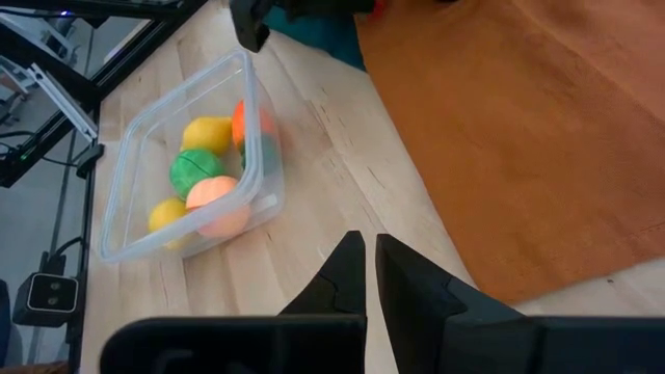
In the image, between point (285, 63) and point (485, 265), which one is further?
point (285, 63)

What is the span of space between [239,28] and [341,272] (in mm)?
262

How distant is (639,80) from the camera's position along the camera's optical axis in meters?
0.189

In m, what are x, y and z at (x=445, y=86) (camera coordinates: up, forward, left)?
(0.080, 0.257, -0.089)

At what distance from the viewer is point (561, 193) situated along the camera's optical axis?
18.8cm

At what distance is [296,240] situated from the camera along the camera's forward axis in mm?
271

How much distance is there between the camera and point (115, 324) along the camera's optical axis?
1.100ft

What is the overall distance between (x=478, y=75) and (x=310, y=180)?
15.4cm

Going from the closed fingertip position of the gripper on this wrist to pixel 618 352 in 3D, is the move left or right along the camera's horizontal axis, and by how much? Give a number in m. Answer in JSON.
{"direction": "right", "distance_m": 0.022}

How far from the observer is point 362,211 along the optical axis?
0.252 meters

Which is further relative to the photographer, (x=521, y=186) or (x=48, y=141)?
(x=48, y=141)

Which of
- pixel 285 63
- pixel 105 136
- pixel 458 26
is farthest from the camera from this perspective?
pixel 105 136

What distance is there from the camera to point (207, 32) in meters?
0.533

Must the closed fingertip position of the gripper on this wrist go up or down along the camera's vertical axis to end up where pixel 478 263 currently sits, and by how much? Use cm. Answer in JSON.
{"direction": "down", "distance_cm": 2.4}

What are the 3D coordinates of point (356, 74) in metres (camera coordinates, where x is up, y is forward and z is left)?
(0.110, 0.319, -0.026)

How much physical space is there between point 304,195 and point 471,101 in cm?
14.8

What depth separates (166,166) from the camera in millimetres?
395

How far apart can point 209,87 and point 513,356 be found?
0.368 meters

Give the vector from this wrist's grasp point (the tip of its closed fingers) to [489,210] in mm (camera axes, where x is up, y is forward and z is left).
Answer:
(6, 95, -87)

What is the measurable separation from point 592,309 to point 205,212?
242 millimetres

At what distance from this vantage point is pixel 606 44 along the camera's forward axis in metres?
0.207

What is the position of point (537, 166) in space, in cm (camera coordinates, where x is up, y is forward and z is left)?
(1.4, 20.0, -12.5)

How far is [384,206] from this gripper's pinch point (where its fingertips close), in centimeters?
13.9

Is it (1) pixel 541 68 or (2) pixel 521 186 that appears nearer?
(2) pixel 521 186

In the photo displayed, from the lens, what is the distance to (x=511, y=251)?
0.619 ft

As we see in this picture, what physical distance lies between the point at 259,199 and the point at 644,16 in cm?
28.6

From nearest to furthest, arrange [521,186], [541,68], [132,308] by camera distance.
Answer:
[521,186]
[541,68]
[132,308]
